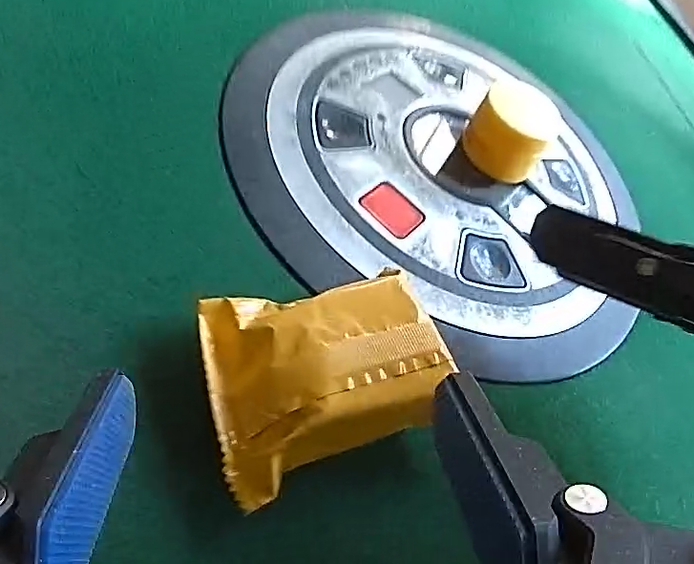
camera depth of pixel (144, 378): 6.7in
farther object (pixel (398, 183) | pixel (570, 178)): Pixel (570, 178)
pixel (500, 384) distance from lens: 8.5in
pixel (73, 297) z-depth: 6.9in
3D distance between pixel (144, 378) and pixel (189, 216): 2.6in
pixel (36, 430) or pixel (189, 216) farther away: Pixel (189, 216)
